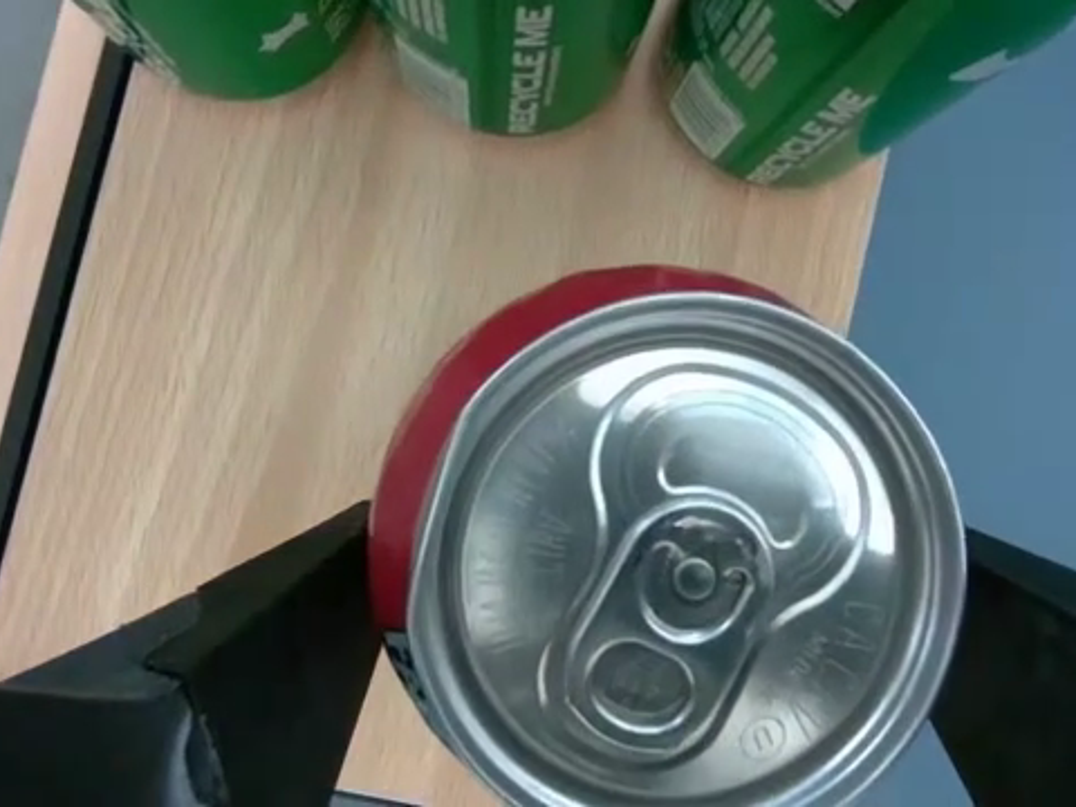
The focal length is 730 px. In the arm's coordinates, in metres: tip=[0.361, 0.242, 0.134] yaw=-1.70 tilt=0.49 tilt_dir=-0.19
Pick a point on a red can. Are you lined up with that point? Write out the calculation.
Red can: pixel (669, 570)
Spot straight below the gripper: (632, 538)
Error right in the picture ≈ -0.001 m
Error up in the picture ≈ -0.002 m
Picture right, in the arm's axes = (cos(yaw), sin(yaw)) = (cos(-1.70), sin(-1.70)) = (-0.129, -0.992)
Picture up, in the arm's axes = (-sin(yaw), cos(yaw)) = (0.992, -0.129)
Move = error right × picture right + error up × picture up = -0.001 × (-0.129, -0.992) + (-0.002) × (0.992, -0.129) = (-0.002, 0.001) m
Goal = tip + move = (0.361, 0.242) + (-0.002, 0.001) = (0.359, 0.243) m
Length of the move = √((-0.002)² + 0.001²) = 0.002 m
Lined up (within 0.02 m)? 0.002 < 0.02, so yes
